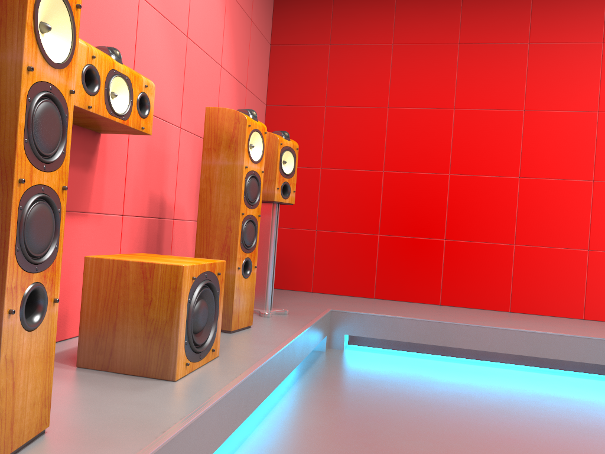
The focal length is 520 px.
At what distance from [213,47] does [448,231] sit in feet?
7.06

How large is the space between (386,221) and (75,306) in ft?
8.42

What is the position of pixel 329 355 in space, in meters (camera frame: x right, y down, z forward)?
(0.16, 0.78, 3.17)

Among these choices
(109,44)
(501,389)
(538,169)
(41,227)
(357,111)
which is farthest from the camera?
(357,111)

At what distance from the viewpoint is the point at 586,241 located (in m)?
3.77

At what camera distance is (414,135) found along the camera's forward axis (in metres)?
4.06

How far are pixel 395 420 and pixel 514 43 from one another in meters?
3.05

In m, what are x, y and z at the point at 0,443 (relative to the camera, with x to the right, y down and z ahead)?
(-0.58, 0.41, 1.00)

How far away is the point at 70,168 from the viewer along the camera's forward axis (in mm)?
1992

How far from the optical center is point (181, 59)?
2814mm

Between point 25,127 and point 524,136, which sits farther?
point 524,136

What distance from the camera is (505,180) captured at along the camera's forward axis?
12.8 ft

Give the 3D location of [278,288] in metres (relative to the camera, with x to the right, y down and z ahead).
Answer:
(-0.19, 0.50, 4.27)

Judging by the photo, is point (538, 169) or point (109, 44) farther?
point (538, 169)

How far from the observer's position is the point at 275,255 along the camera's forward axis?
9.90 feet

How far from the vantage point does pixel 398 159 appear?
4075mm

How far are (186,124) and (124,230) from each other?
81cm

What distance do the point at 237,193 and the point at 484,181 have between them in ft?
7.46

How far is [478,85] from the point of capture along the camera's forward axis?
3.96 m

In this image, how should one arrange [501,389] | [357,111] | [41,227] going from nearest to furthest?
[41,227] → [501,389] → [357,111]

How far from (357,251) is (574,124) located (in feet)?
6.01

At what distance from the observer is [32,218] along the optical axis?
1043mm

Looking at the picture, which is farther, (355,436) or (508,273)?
(508,273)
